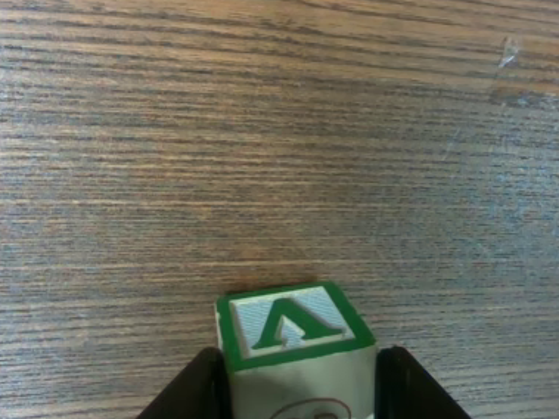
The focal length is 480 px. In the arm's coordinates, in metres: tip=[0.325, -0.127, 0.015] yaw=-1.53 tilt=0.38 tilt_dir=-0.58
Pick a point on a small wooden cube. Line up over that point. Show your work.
Small wooden cube: pixel (292, 334)
Spot straight below the gripper: (302, 372)
Error right in the picture ≈ -0.001 m
Error up in the picture ≈ 0.006 m
Picture right, in the arm's axes = (cos(yaw), sin(yaw)) = (cos(-1.53), sin(-1.53)) = (0.041, -0.999)
Picture up, in the arm's axes = (-sin(yaw), cos(yaw)) = (0.999, 0.041)
Move = error right × picture right + error up × picture up = -0.001 × (0.041, -0.999) + 0.006 × (0.999, 0.041) = (0.006, 0.001) m
Goal = tip + move = (0.325, -0.127) + (0.006, 0.001) = (0.331, -0.126) m
Length of the move = √(0.006² + 0.001²) = 0.006 m
Already lined up (within 0.02 m)? 0.006 < 0.02, so yes
